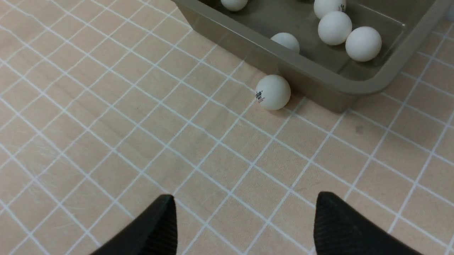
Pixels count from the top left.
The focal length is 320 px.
* **estimated depth of the ball @ (273, 91):** 13.9 in
* **the ball @ (273, 91) grasp width:** 1.5 in
